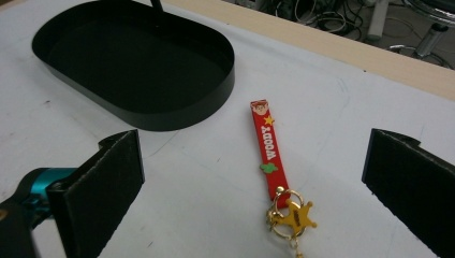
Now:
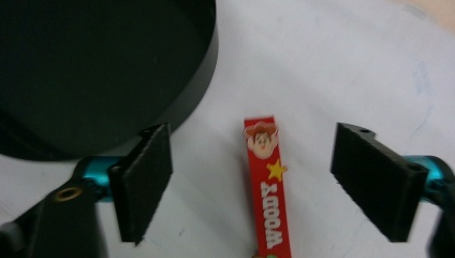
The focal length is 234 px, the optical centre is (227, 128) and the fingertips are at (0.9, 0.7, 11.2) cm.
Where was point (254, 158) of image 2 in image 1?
[256, 115]
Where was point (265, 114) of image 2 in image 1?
[261, 99]
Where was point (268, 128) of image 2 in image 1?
[262, 102]
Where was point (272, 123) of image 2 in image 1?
[264, 101]
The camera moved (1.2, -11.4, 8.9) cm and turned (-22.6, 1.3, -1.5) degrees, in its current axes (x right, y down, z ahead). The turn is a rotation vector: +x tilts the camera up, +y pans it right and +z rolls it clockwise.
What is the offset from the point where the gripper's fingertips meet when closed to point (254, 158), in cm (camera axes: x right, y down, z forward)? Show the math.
Same point in image 1: (256, 115)
Lens distortion: small
With the camera's turn undone = (256, 115) rotated by (22.6, -1.3, 1.5) degrees = (255, 16)
Shift in y = 16 - 158 = -142 px
Pixels from centre = 16 - 128 = -112 px
Depth = (focal length * move down - pixels from centre * move ahead) / shift = (234 * (-11.4) - (-112) * 8.9) / (-142) = (-2667.6 - (-996.8)) / (-142) = -1670.8 / (-142) = 11.8 cm
Right of the camera = (x - centre x) * depth / focal length = (254 - 227) * 11.8 / 234 = 1.4 cm
Down from the camera = (y - centre y) * depth / focal length = (158 - 128) * 11.8 / 234 = 1.5 cm
From the fingertips = (right, down, depth) - fingertips = (1.4, 1.5, 11.8) - (0.9, 0.7, 11.2) = (0.5, 0.8, 0.6) cm
Between the fingers? yes
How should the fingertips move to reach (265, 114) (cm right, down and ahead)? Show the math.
Same point in image 1: (261, 99)
Lens distortion: small
With the camera's turn undone = (261, 99) rotated by (22.6, -1.3, 1.5) degrees = (262, -4)
Shift in y = -4 - 114 = -118 px
Pixels from centre = -4 - 128 = -132 px
Depth = (focal length * move down - pixels from centre * move ahead) / shift = (234 * (-11.4) - (-132) * 8.9) / (-118) = (-2667.6 - (-1174.8)) / (-118) = -1492.8 / (-118) = 12.7 cm
Right of the camera = (x - centre x) * depth / focal length = (265 - 227) * 12.7 / 234 = 2.1 cm
Down from the camera = (y - centre y) * depth / focal length = (114 - 128) * 12.7 / 234 = -0.8 cm
From the fingertips = (right, down, depth) - fingertips = (2.1, -0.8, 12.7) - (0.9, 0.7, 11.2) = (1.2, -1.5, 1.5) cm
Between the fingers? no
